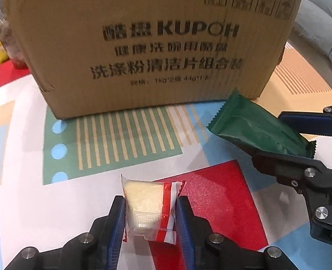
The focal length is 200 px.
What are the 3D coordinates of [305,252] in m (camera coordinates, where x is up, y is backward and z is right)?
(-0.106, -0.126, 0.137)

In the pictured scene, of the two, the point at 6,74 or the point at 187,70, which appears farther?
the point at 6,74

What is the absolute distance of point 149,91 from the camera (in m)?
0.18

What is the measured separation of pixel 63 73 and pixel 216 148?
0.495 ft

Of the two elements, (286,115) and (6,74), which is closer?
(286,115)

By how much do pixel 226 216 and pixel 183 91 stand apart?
120mm

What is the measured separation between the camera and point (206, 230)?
0.08m

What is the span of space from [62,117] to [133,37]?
11.2 cm

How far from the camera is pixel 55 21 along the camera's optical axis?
10.1cm

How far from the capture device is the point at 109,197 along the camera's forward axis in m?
0.15

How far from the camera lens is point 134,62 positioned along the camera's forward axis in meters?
0.15

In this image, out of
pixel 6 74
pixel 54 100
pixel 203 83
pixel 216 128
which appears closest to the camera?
pixel 216 128

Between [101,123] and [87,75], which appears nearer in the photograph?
[87,75]

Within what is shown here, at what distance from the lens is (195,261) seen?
66 mm

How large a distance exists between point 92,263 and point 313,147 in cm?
17.0

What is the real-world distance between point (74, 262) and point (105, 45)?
135 millimetres

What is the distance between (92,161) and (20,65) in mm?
235

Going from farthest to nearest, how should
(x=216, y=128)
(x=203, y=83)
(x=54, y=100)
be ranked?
(x=203, y=83) → (x=54, y=100) → (x=216, y=128)

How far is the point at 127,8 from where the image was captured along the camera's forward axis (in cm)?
10.9

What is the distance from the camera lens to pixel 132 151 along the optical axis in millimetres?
177

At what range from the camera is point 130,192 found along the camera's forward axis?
0.12m

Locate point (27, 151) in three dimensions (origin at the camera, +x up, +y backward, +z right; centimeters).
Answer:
(-1.5, -17.0, -14.5)

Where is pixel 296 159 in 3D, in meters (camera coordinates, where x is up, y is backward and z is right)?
(-0.013, -0.101, 0.081)
